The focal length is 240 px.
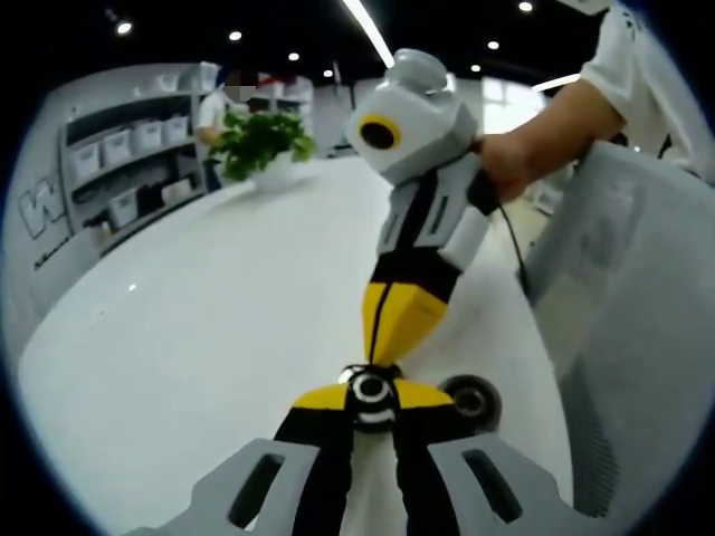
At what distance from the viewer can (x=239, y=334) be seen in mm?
188

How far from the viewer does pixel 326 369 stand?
157 millimetres

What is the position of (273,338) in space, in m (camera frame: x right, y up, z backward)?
(-0.077, -0.054, -0.183)

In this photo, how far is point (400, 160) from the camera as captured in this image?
0.140 meters

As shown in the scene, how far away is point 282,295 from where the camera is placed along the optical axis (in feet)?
0.770

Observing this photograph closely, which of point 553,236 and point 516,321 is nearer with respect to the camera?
point 516,321

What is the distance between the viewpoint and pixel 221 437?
106 mm

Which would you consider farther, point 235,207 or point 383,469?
point 235,207

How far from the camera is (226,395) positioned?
0.134 m

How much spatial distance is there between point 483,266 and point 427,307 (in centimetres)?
17.8

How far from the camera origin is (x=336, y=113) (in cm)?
403.8

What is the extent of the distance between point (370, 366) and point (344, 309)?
0.269ft

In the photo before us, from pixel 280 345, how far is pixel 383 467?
0.121 m

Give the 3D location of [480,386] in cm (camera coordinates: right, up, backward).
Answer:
(6.6, -6.5, -11.4)

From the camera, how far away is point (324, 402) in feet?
0.289

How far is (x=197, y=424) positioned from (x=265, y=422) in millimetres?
56

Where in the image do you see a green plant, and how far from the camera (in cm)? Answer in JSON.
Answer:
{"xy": [264, 141], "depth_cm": 58.1}

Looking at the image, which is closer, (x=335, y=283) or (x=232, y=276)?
(x=335, y=283)
